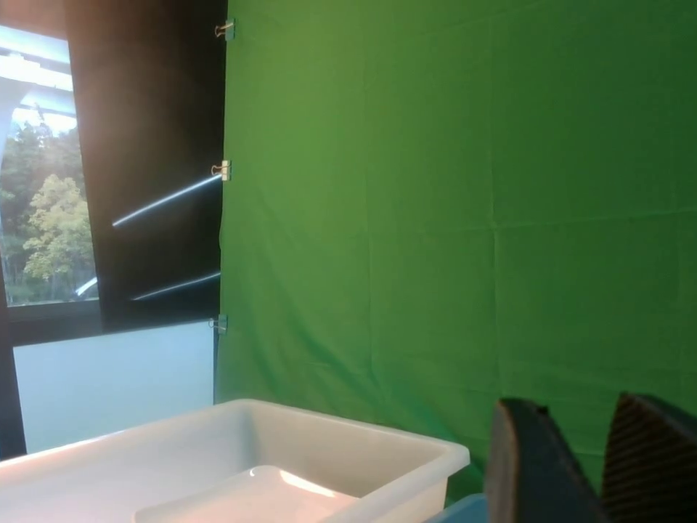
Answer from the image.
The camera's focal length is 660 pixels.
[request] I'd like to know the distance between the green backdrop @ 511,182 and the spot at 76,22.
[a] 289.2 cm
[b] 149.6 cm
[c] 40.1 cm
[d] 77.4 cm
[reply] [d] 77.4 cm
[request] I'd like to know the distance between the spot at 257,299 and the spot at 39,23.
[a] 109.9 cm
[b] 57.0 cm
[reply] [b] 57.0 cm
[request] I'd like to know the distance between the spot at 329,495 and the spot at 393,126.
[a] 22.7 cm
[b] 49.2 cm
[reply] [b] 49.2 cm
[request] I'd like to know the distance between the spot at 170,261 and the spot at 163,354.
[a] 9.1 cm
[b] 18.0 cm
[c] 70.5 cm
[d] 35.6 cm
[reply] [b] 18.0 cm
